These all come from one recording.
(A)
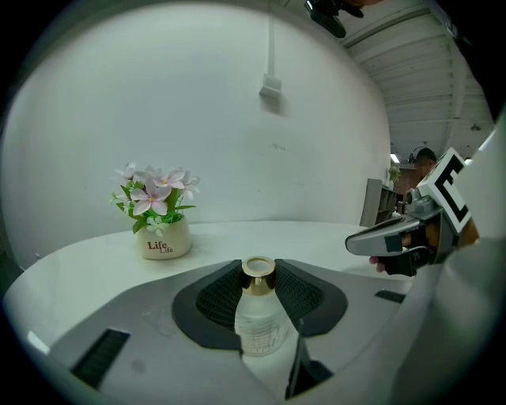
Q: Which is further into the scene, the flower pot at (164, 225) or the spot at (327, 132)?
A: the spot at (327, 132)
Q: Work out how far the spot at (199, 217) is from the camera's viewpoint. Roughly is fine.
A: 394 mm
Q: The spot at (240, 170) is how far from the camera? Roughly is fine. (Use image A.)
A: 416 mm
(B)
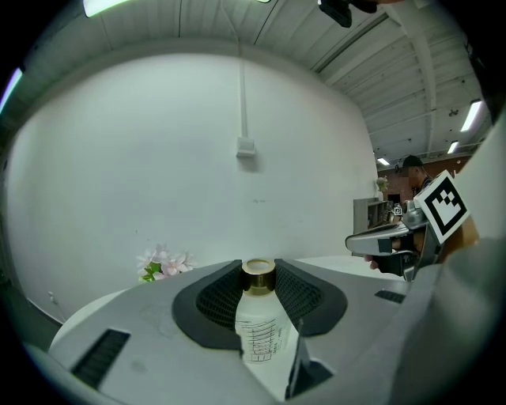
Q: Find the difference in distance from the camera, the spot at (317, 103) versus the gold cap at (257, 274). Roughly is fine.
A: 674 mm
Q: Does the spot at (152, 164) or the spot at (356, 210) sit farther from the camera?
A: the spot at (356, 210)
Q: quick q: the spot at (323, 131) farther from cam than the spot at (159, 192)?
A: yes
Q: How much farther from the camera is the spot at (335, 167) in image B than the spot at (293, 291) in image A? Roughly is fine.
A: 712 mm
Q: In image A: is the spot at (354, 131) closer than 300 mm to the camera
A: no
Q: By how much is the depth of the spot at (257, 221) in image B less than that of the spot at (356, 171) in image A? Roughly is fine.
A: 114 mm
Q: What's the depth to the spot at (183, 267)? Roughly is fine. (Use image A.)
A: 193 mm
